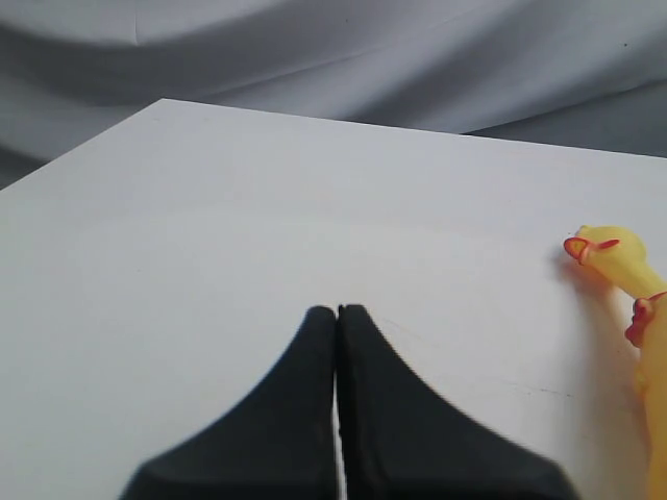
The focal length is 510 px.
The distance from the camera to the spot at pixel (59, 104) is 114.3cm.
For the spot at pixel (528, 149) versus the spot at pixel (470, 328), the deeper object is the spot at pixel (528, 149).
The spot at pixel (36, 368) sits 34.3cm from the camera.
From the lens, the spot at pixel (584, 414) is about 31.8cm away.
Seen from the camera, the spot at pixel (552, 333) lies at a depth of 37.6cm.
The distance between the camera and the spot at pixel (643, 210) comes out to 52.6cm.
